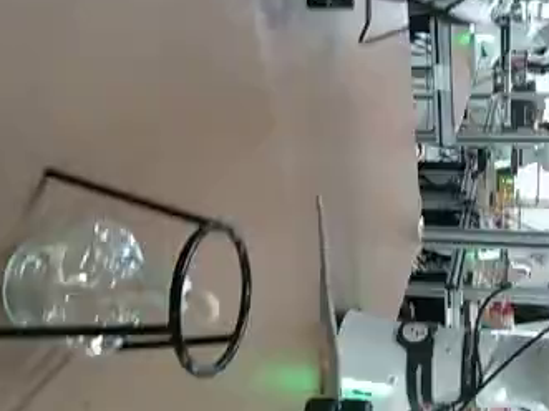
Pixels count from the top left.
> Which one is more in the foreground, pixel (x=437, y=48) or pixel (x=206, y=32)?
Of pixel (x=206, y=32) and pixel (x=437, y=48), the one nearer the lens is pixel (x=206, y=32).
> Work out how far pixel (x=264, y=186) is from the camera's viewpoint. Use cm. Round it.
From the lens, pixel (x=264, y=186) is about 70cm away.
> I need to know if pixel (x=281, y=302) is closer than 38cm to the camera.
No.
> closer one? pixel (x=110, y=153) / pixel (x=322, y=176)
For pixel (x=110, y=153) versus pixel (x=322, y=176), closer to the camera is pixel (x=110, y=153).
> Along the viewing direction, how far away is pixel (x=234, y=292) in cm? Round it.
The camera is separated from pixel (x=234, y=292) by 64cm.
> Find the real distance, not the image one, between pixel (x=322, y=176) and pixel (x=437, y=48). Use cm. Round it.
The distance separating pixel (x=322, y=176) and pixel (x=437, y=48) is roughly 131cm.
